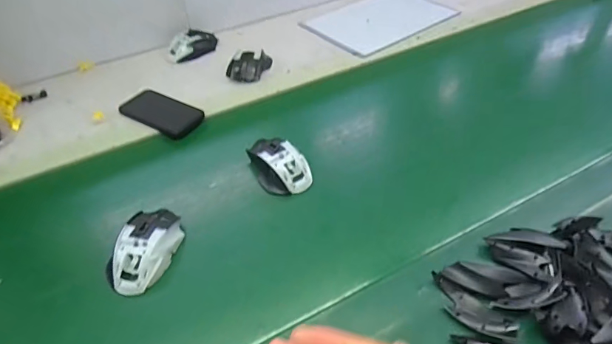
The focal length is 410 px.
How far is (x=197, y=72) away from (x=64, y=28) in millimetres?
234

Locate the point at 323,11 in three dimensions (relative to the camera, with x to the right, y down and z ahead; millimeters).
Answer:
(39, -365, 941)

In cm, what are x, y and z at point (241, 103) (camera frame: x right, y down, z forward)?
(-11.2, -11.9, 72.0)

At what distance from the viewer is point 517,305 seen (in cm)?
45.2

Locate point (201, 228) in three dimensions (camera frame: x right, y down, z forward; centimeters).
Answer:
(-13.8, 7.5, 54.6)

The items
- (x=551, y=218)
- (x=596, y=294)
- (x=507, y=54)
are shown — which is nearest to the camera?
(x=596, y=294)

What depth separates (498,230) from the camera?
1.692ft

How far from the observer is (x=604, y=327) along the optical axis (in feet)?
1.390

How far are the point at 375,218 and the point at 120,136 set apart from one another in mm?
416

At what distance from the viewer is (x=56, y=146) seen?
63.6 centimetres

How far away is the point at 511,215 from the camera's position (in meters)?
0.540

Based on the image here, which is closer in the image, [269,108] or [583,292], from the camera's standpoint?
[583,292]

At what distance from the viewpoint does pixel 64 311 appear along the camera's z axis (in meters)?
0.472

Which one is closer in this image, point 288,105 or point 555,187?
point 555,187

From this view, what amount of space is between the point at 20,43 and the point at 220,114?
338 millimetres

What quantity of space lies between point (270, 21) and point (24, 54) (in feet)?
1.542

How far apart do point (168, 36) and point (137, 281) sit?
553 millimetres

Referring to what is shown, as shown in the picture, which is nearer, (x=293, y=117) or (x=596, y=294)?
(x=596, y=294)

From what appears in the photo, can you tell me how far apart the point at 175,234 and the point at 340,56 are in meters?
0.476

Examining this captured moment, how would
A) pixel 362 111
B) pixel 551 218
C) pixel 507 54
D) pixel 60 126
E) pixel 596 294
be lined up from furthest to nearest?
pixel 507 54 > pixel 362 111 > pixel 60 126 > pixel 551 218 > pixel 596 294

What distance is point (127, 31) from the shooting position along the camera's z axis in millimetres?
812

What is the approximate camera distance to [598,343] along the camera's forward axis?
0.412 m

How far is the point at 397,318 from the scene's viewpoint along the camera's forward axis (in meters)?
0.459
